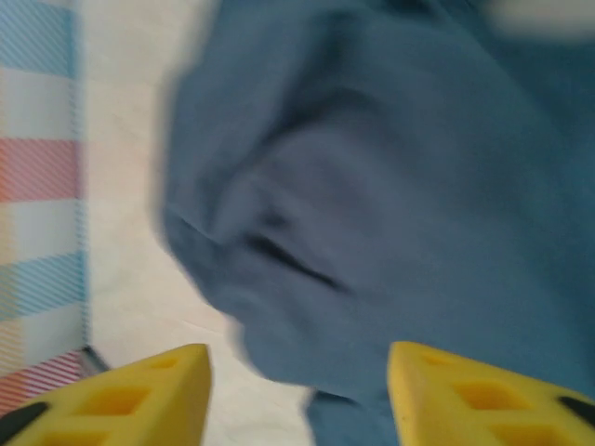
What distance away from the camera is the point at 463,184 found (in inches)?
6.98

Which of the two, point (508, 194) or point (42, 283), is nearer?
point (508, 194)

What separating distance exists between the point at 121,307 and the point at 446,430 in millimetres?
483

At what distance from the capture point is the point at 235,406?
0.34 meters

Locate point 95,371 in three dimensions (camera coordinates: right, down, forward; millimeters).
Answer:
(-311, 231, 569)

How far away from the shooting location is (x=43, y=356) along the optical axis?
22.57 inches

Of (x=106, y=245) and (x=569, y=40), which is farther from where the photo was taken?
(x=106, y=245)

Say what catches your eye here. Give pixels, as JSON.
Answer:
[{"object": "blue cloth", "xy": [390, 204]}]

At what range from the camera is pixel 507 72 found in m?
0.17

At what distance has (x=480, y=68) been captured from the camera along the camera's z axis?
0.17 meters

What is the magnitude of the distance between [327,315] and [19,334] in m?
0.54

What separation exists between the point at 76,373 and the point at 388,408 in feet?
1.98

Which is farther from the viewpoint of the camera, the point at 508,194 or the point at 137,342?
the point at 137,342

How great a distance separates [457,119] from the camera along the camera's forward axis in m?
0.18

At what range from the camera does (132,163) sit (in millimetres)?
402

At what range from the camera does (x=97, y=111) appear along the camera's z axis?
0.44 metres

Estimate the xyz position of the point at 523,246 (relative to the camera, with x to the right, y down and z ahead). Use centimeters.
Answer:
(10.9, 1.1, 17.1)

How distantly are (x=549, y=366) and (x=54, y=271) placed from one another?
2.044 ft
